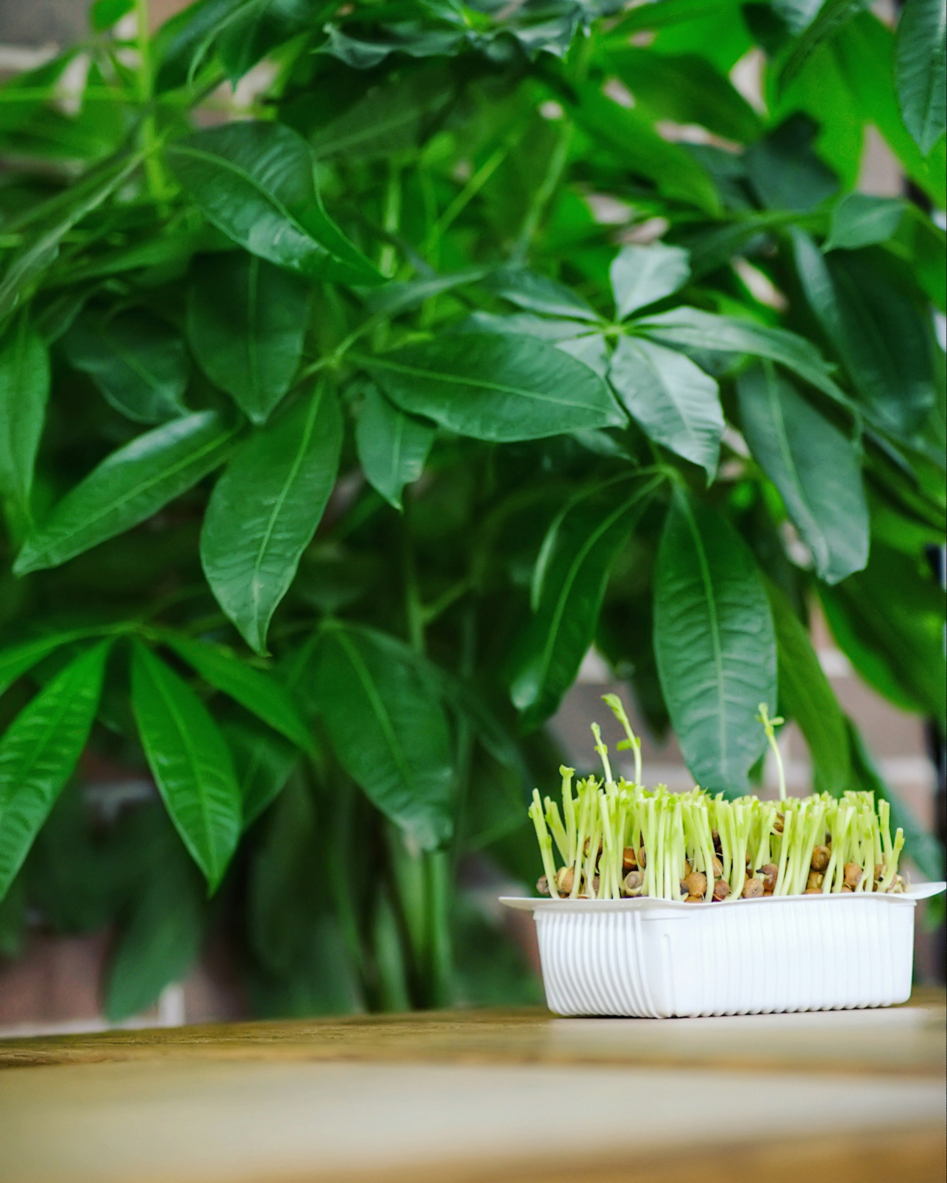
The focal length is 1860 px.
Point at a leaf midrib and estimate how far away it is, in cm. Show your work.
Position in the image: (478, 383)
Opposite edges: (365, 360), (604, 407)
Span in pixels = √((604 − 365)² + (407 − 360)²) = 244 px
True span ≈ 11.1 cm
Distance from the camera = focal length × true span / span in pixels = 1860 × 11.1 / 244 = 84.6 cm
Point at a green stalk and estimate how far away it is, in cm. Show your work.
Position in the image: (773, 743)
Opposite edges: (764, 703), (785, 799)
Span in pixels = √((785 − 764)² + (799 − 703)²) = 98 px
True span ≈ 4.3 cm
Distance from the camera = focal length × true span / span in pixels = 1860 × 4.3 / 98 = 81.6 cm
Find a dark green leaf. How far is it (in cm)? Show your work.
Position in the image: (712, 645)
Opposite edges: (695, 500), (731, 791)
Span in pixels = √((731 − 695)² + (791 − 500)²) = 293 px
True span ≈ 13.2 cm
Distance from the camera = focal length × true span / span in pixels = 1860 × 13.2 / 293 = 83.8 cm
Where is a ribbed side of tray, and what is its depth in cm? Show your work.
Position in the image: (727, 956)
Opposite edges: (542, 963), (912, 949)
Span in pixels = √((912 − 542)² + (963 − 949)²) = 370 px
True span ≈ 15.1 cm
Distance from the camera = focal length × true span / span in pixels = 1860 × 15.1 / 370 = 75.9 cm
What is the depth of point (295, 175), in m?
0.828
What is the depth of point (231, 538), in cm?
81.1
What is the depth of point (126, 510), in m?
0.840
